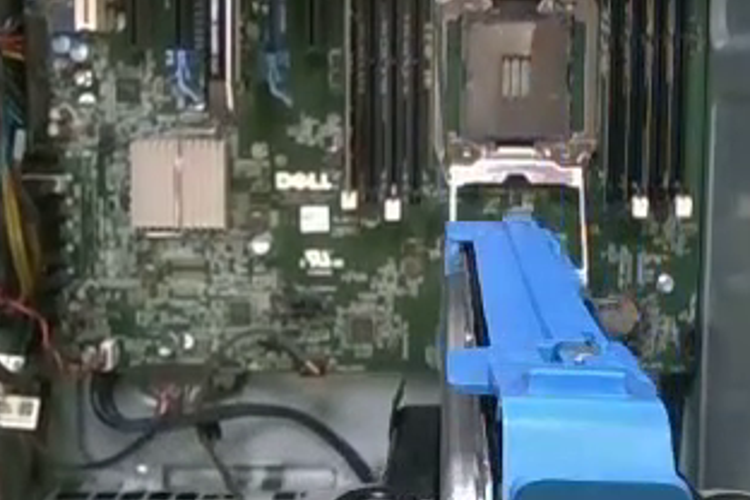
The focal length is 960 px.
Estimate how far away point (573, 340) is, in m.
0.129
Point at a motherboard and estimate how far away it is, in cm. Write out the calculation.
Location: (356, 6)
Endpoints: (38, 56), (706, 47)
Apparent size = √((706 - 38)² + (56 - 47)²) = 668 px
True size ≈ 32.0 cm
Distance = focal length · true size / apparent size = 960 · 32.0 / 668 = 46.0 cm
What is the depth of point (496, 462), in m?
0.111
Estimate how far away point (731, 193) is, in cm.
43.0
